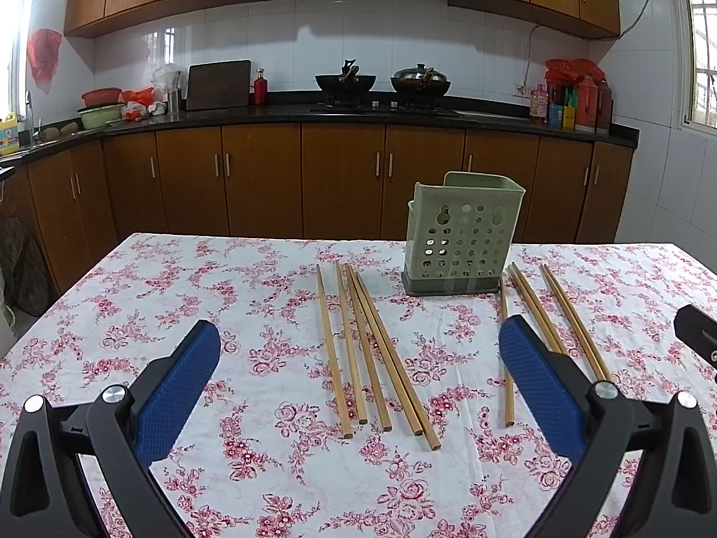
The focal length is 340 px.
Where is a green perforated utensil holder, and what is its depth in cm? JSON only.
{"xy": [462, 220], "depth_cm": 37.8}
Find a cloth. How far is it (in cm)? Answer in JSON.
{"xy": [262, 477], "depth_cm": 18.3}
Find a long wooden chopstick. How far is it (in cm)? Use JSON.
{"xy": [326, 321], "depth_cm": 35.8}
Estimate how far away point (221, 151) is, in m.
1.487
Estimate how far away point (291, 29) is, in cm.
179.3
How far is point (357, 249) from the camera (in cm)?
52.4
